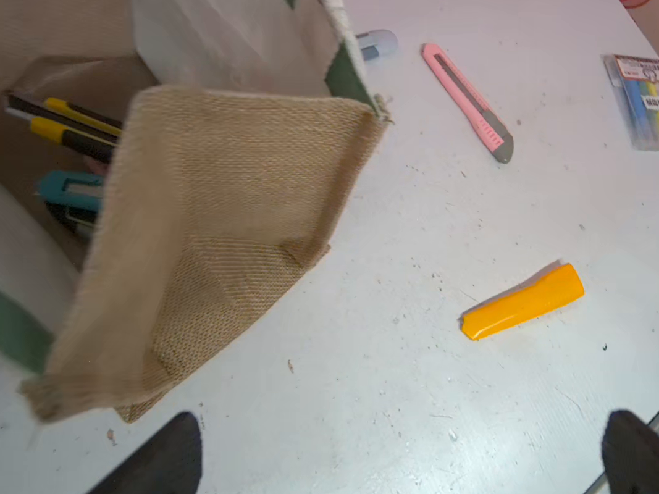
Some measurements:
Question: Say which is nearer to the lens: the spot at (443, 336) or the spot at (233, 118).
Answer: The spot at (233, 118).

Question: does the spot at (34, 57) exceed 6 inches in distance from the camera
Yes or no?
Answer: Yes.

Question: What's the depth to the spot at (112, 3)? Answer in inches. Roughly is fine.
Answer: About 13 inches.

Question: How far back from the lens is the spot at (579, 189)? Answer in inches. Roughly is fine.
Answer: About 17 inches.

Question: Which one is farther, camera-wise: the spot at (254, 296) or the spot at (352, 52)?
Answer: The spot at (254, 296).

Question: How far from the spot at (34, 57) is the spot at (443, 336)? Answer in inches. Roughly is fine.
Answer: About 15 inches.

